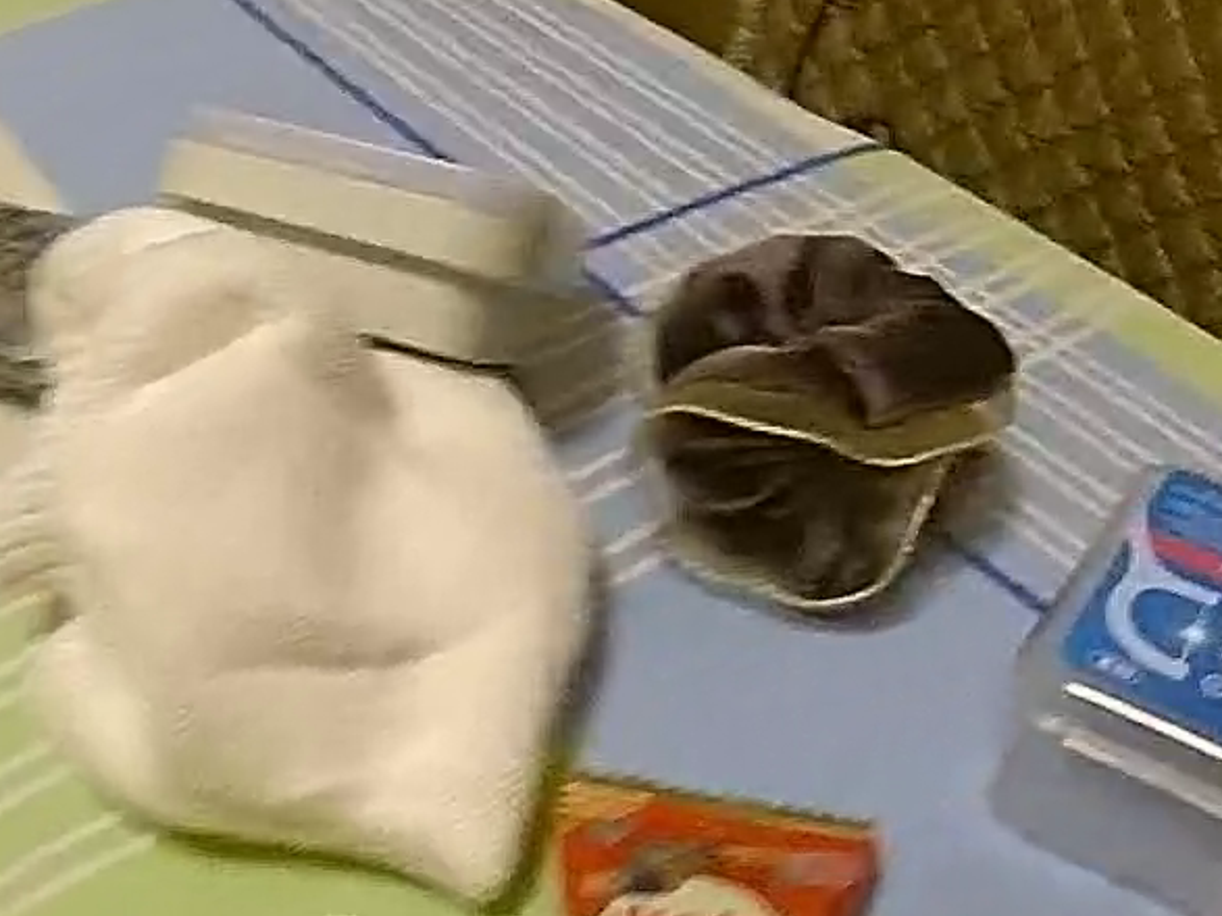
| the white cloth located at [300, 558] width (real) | 8.0 centimeters |
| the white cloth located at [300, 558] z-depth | 19.1 centimeters |
